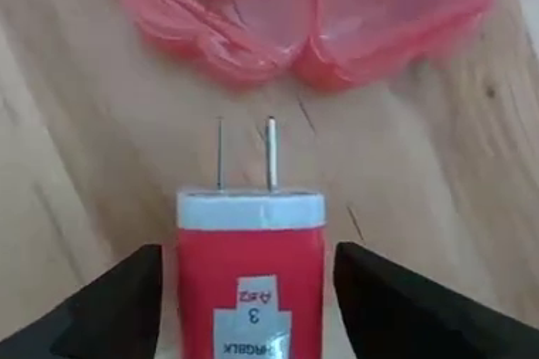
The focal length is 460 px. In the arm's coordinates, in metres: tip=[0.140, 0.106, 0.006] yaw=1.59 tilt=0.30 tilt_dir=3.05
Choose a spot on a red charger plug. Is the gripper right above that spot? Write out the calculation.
Red charger plug: at (253, 293)
Going straight down, the gripper lands at: (249, 258)
Offset right in the image ≈ -0.001 m
Offset up in the image ≈ -0.004 m
Image right, in the arm's axes = (cos(yaw), sin(yaw)) = (cos(1.59), sin(1.59)) = (-0.019, 1.000)
Image up, in the arm's axes = (-sin(yaw), cos(yaw)) = (-1.000, -0.019)
Move = offset right × image right + offset up × image up = -0.001 × (-0.019, 1.000) + (-0.004) × (-1.000, -0.019) = (0.004, -0.001) m
Goal = tip + move = (0.140, 0.106) + (0.004, -0.001) = (0.144, 0.105) m
Length of the move = √(0.004² + (-0.001)²) = 0.004 m
Lined up (within 0.02 m)? 0.004 < 0.02, so yes
